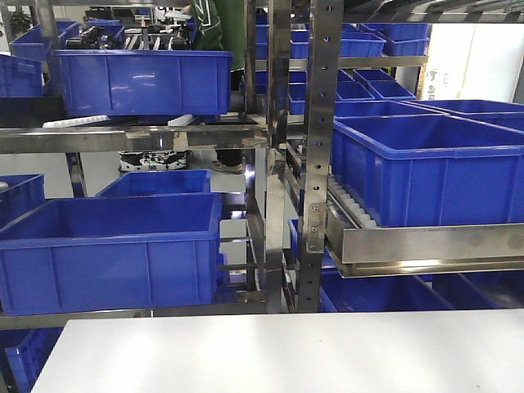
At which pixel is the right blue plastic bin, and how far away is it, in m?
(419, 169), 0.744 m
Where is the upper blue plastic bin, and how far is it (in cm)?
(94, 82), 111.3 cm
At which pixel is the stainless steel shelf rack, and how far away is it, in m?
(358, 249), 0.760 m
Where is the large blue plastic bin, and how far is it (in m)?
(118, 251), 0.850 m
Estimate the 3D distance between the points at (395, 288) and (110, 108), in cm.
110.1
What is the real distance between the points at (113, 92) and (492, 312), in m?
1.056
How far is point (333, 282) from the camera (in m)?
1.388
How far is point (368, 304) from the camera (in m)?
1.449
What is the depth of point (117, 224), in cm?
117.2
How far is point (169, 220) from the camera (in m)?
1.170
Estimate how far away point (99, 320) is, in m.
0.781
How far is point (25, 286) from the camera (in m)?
0.857
